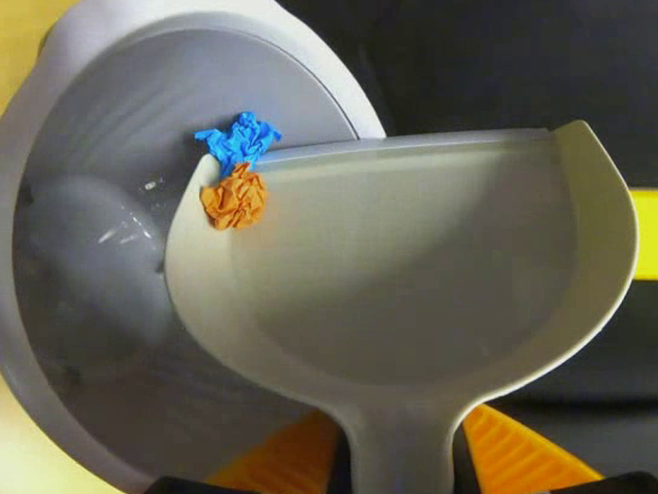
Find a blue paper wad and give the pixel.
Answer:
(240, 140)

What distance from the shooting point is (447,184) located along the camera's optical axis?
178 mm

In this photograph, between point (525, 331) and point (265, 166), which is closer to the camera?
point (525, 331)

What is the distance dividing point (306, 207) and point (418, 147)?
6.8 cm

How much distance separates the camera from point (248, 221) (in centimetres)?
19.6

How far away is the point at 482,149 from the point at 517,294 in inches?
3.42

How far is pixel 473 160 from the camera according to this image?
17.9cm

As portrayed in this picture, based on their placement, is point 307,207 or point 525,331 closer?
point 525,331

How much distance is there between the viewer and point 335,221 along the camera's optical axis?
187mm

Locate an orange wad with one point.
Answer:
[233, 197]

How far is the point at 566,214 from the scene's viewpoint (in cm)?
15.6

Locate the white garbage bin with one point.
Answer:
[22,137]

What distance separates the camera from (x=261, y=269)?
0.186m

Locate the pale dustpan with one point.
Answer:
(408, 269)

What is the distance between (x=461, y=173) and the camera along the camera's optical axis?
0.178m

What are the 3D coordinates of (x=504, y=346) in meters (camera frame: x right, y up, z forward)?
(0.069, -0.046, 0.139)

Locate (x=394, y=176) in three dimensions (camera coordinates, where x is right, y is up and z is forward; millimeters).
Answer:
(32, 40, 187)

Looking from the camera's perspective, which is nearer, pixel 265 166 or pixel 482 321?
pixel 482 321

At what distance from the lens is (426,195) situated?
0.179 metres

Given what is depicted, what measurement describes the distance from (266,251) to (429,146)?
10.3cm

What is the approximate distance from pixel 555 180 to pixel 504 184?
0.027 metres
